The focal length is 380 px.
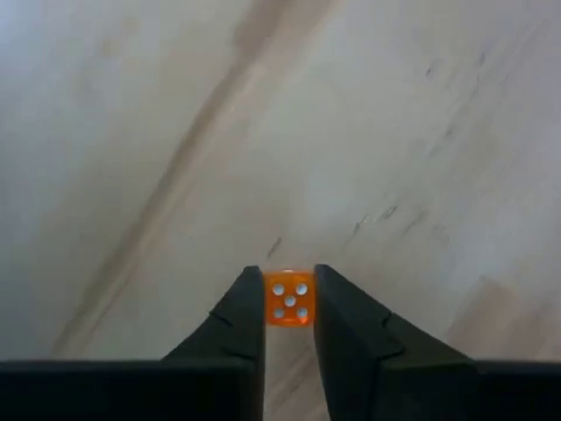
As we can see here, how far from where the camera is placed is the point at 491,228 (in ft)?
0.41

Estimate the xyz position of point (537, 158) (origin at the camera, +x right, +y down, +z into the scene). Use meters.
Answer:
(0.081, -0.017, 0.125)

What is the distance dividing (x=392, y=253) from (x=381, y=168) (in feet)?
0.09

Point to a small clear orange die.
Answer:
[288, 301]

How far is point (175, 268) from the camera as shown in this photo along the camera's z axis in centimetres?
11.8

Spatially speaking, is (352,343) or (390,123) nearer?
(352,343)

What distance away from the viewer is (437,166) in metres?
0.12

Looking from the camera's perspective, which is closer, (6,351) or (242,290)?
(242,290)

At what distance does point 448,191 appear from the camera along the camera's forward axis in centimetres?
12.3

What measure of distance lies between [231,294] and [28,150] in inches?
3.43

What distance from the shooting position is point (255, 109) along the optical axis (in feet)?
0.40

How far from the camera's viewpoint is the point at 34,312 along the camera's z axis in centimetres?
11.5

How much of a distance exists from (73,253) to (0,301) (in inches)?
1.11

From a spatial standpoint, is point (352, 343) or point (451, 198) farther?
point (451, 198)

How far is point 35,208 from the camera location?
0.382 feet

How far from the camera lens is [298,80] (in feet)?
0.40

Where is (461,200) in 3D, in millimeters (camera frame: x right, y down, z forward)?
(57, -3, 123)
